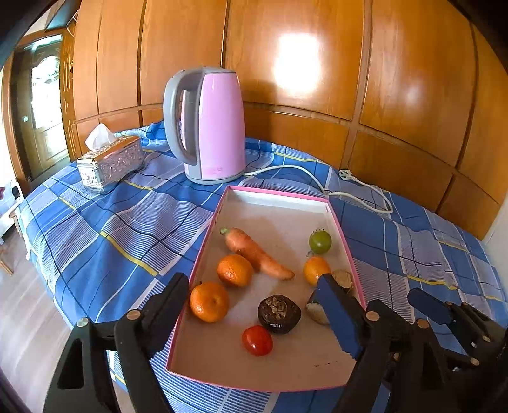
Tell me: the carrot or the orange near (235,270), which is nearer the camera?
orange
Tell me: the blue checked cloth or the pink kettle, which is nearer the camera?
blue checked cloth
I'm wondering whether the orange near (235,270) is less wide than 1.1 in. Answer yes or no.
no
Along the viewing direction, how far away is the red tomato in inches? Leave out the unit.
5.9
